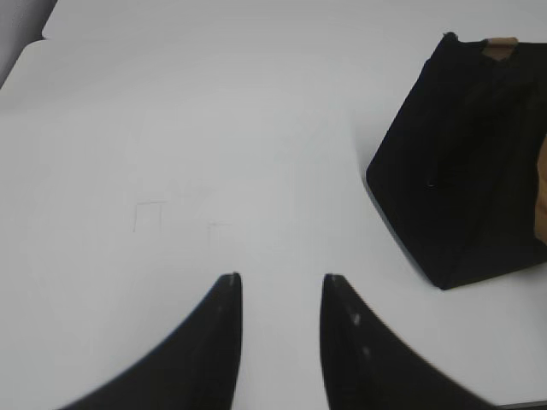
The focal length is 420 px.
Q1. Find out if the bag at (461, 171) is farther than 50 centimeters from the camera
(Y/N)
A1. N

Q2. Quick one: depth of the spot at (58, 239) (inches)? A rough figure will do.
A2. 15 inches

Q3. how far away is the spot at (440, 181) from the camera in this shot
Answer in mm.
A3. 323 millimeters

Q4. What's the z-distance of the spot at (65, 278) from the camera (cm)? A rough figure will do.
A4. 35 centimeters

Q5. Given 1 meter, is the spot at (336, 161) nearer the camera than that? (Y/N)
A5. Y

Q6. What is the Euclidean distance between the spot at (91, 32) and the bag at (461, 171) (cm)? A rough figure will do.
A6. 57 centimeters

